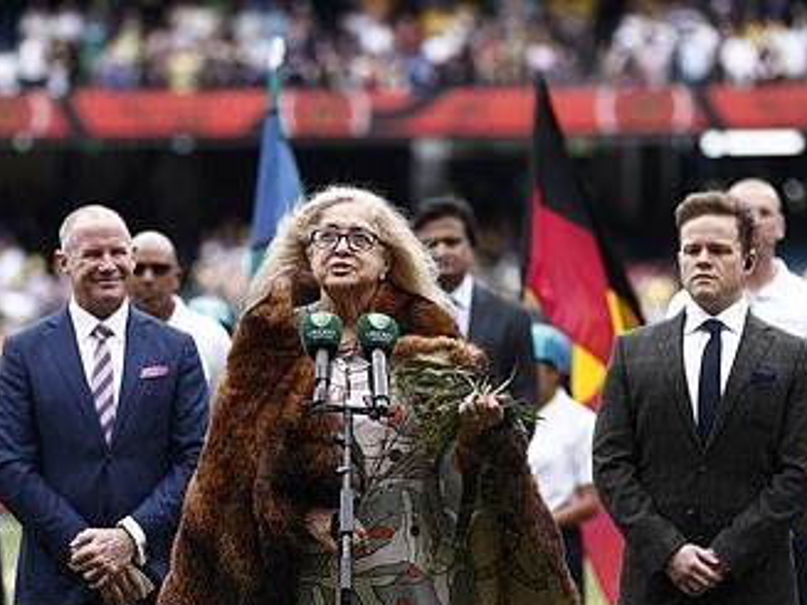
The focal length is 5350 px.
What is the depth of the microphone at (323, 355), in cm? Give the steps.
Edges: (321, 309), (321, 405)
Actual size parallel to the image plane: about 23.5 cm
Size in pixels = 405 - 309 = 96 px
Depth = focal length * actual size / size in pixels = 5350 * 23.5 / 96 = 1309.6 cm
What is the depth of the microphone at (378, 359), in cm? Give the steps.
Edges: (377, 312), (377, 417)
Actual size parallel to the image plane: about 25.7 cm
Size in pixels = 417 - 312 = 105 px
Depth = focal length * actual size / size in pixels = 5350 * 25.7 / 105 = 1309.5 cm
